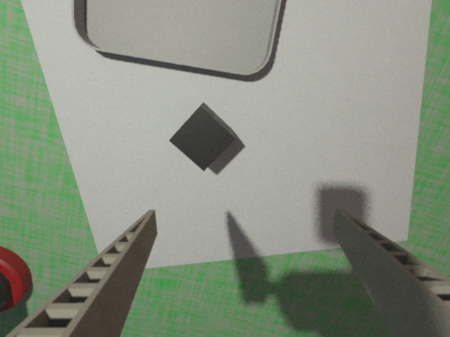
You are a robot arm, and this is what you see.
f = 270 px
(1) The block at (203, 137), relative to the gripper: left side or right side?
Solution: left
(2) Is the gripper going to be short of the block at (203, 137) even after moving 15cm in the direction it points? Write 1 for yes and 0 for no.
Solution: 0
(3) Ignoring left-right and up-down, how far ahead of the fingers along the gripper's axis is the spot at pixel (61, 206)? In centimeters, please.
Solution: 15.9cm
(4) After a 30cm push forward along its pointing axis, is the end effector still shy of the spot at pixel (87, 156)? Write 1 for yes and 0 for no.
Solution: 0
